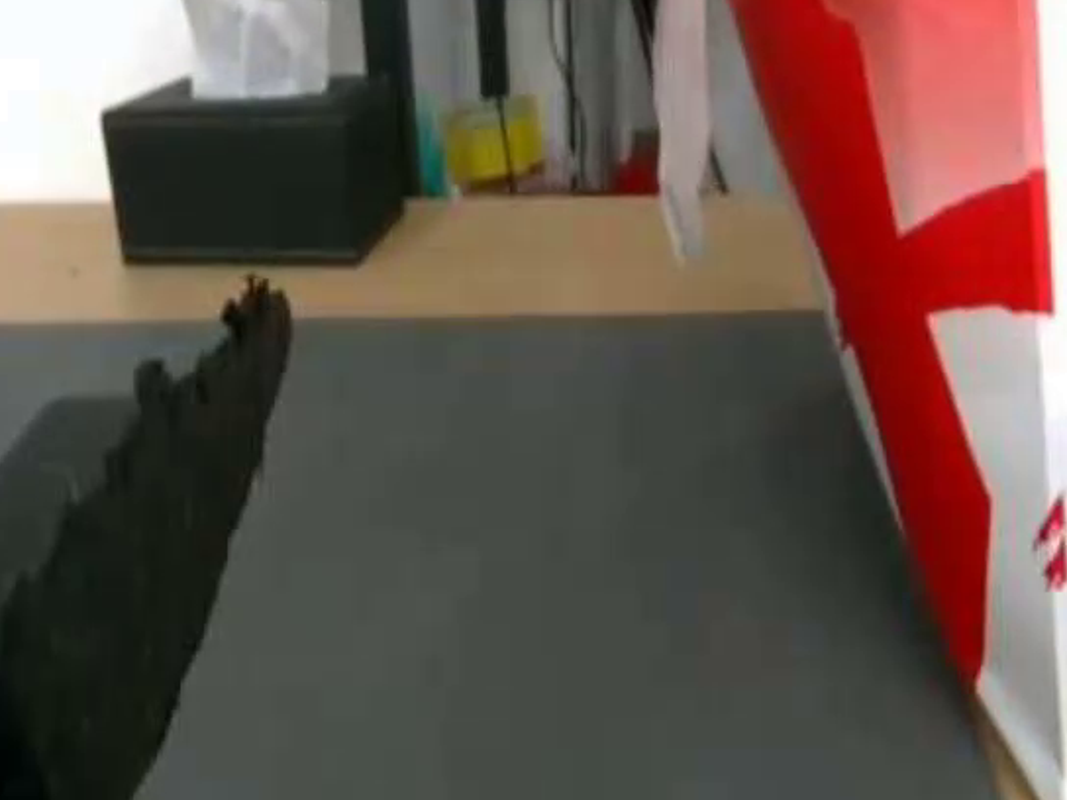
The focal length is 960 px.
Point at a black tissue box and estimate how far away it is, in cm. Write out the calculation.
Location: (222, 181)
Edge pixels: (111, 174), (403, 170)
Apparent size = √((403 - 111)² + (174 - 170)²) = 292 px
True size ≈ 22.9 cm
Distance = focal length × true size / apparent size = 960 × 22.9 / 292 = 75.3 cm
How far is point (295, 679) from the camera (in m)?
0.38
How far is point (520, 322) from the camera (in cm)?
63.6
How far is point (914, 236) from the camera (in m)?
0.30
